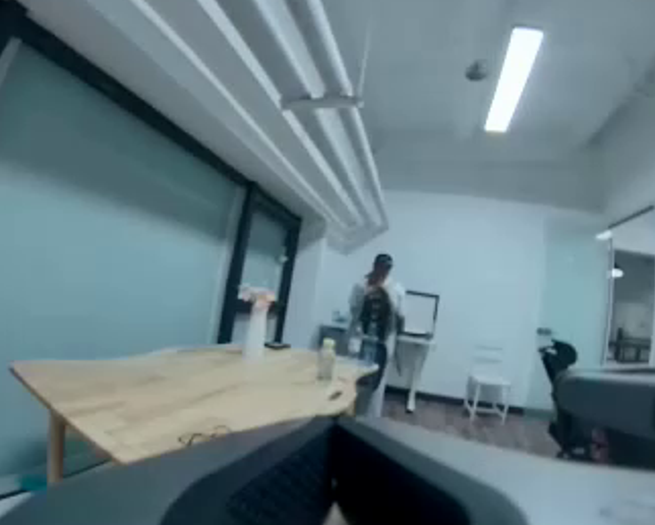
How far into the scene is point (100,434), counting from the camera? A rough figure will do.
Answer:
0.5 m
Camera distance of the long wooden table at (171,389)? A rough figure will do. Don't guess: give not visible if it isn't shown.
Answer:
0.8 m
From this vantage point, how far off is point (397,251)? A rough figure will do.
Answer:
3.9 m
